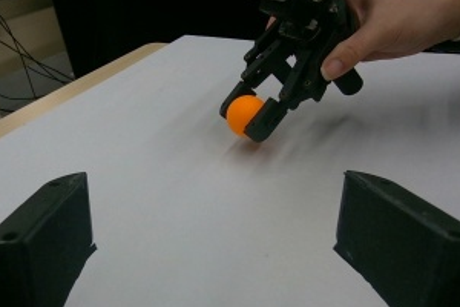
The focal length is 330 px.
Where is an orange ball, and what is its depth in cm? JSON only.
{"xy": [244, 108], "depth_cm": 31.2}
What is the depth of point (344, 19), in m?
0.274
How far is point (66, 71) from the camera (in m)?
1.374
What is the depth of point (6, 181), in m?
0.345
